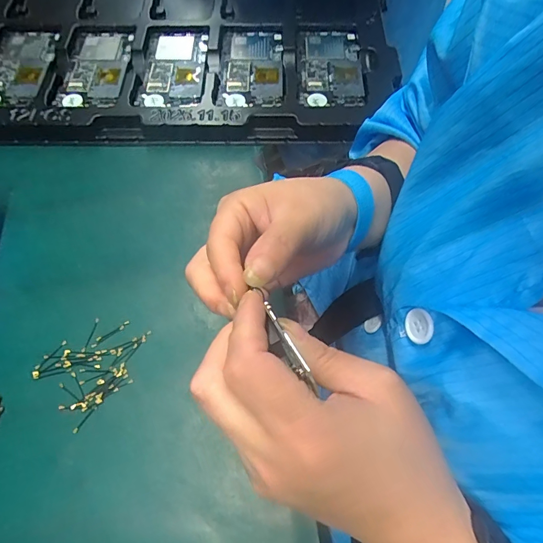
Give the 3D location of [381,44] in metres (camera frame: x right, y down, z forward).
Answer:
(0.118, -0.245, 0.420)

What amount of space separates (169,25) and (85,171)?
217 mm

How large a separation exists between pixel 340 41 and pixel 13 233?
15.55 inches

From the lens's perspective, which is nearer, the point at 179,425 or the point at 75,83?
the point at 179,425

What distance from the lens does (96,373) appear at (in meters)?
0.287

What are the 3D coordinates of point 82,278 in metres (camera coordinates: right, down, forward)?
(-0.161, 0.006, 0.331)

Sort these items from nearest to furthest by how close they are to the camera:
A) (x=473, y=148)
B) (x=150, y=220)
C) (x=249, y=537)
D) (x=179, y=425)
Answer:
(x=473, y=148) → (x=249, y=537) → (x=179, y=425) → (x=150, y=220)

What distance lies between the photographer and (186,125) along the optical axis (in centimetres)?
37.5

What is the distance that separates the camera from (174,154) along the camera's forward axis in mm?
383

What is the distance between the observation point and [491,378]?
17.6 centimetres

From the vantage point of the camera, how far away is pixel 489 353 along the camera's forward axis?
0.179 m

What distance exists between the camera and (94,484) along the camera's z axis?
0.839 ft

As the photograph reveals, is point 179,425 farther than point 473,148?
Yes

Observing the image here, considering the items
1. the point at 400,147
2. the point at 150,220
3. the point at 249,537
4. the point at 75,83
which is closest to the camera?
the point at 249,537

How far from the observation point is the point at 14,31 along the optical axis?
1.440 ft

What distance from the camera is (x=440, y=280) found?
0.214 meters

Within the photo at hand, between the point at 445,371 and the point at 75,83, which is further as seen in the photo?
the point at 75,83

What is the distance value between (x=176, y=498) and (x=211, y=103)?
13.46 inches

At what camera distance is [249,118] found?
376 millimetres

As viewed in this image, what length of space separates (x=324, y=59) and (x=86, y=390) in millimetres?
398

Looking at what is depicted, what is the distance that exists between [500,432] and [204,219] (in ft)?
0.889

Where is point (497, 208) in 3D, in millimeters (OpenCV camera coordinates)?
(116, -32, 199)

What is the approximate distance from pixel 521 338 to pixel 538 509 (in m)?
0.070
